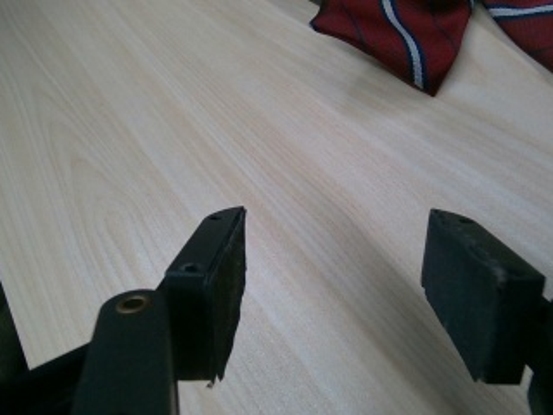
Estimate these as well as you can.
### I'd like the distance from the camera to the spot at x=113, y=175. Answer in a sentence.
I'd say 212 mm.

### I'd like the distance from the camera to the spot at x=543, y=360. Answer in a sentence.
I'd say 62 mm.

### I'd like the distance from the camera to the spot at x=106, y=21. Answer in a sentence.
I'd say 270 mm.

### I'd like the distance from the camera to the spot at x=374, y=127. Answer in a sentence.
I'd say 163 mm.

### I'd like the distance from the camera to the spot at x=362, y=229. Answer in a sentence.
I'd say 149 mm.

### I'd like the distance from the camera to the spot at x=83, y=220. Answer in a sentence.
I'd say 207 mm.

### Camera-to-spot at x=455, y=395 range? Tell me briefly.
118 mm, roughly.

